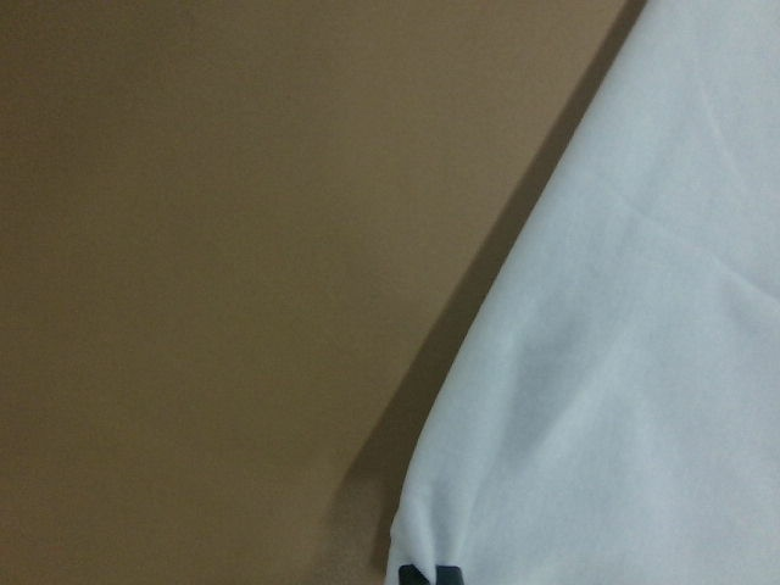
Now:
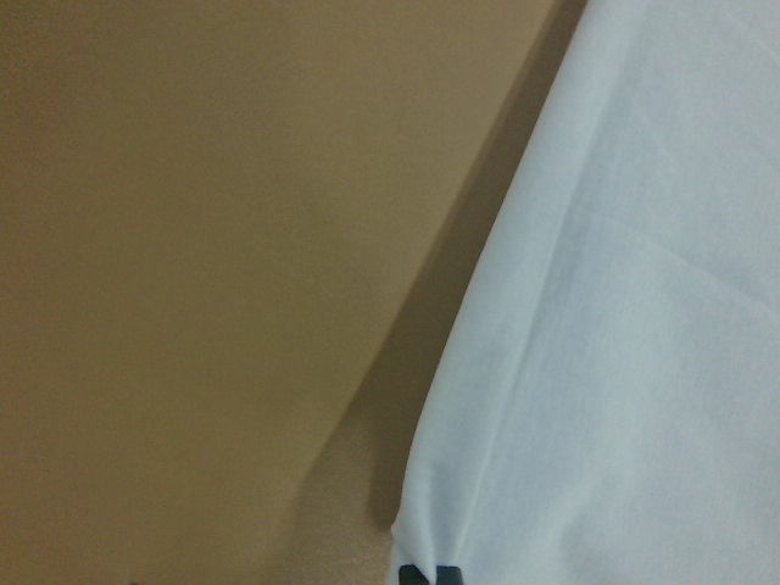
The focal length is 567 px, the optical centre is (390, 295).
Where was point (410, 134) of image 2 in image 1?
[457, 181]
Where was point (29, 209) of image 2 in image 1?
[50, 256]
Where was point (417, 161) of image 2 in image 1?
[464, 210]
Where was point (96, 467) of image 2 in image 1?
[111, 537]
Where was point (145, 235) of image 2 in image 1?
[171, 287]
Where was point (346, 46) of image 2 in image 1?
[391, 87]
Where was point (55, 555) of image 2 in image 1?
out of view
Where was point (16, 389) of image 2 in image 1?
[29, 450]
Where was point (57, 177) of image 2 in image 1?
[80, 223]
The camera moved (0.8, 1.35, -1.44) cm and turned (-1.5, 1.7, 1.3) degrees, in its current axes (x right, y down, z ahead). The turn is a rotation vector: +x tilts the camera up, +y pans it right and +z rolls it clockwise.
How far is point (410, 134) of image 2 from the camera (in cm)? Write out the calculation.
Same point in image 1: (457, 181)
Lens distortion: small
With the camera's turn undone = (457, 181) rotated by (1.5, -1.7, -1.3) degrees = (438, 165)
Disparity in y = 165 - 134 = 31 px
Pixels from centre = 165 - 295 = -130 px
Depth = (focal length * move down - pixels from centre * move ahead) / disparity = (567 * 1.35 - (-130) * (-1.44)) / 31 = (765.45 - 187.2) / 31 = 578.25 / 31 = 18.7 cm
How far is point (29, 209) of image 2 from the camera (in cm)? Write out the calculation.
Same point in image 1: (50, 256)
Lens distortion: small
With the camera's turn undone = (50, 256) rotated by (1.5, -1.7, -1.3) degrees = (25, 248)
Disparity in y = 248 - 209 = 39 px
Pixels from centre = 248 - 295 = -47 px
Depth = (focal length * move down - pixels from centre * move ahead) / disparity = (567 * 1.35 - (-47) * (-1.44)) / 39 = (765.45 - 67.68) / 39 = 697.77 / 39 = 17.9 cm
